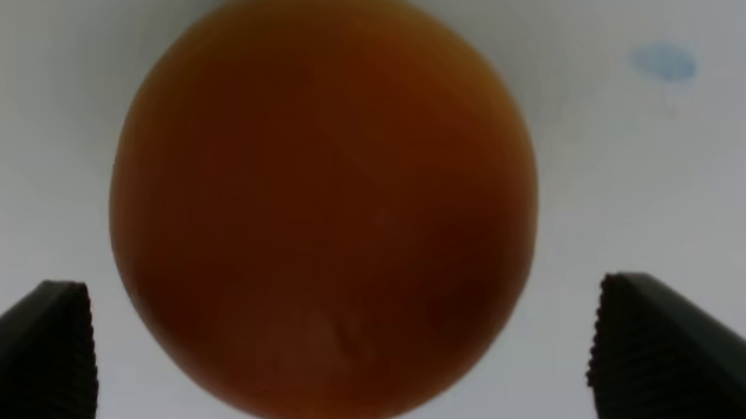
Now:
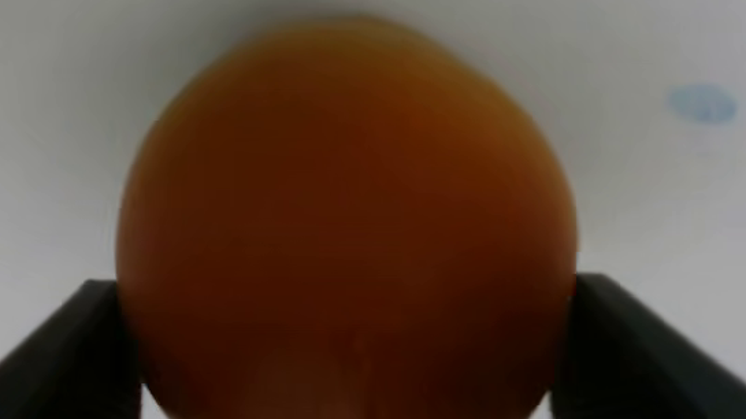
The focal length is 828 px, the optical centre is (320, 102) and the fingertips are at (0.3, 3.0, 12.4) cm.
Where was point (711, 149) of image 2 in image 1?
[672, 106]
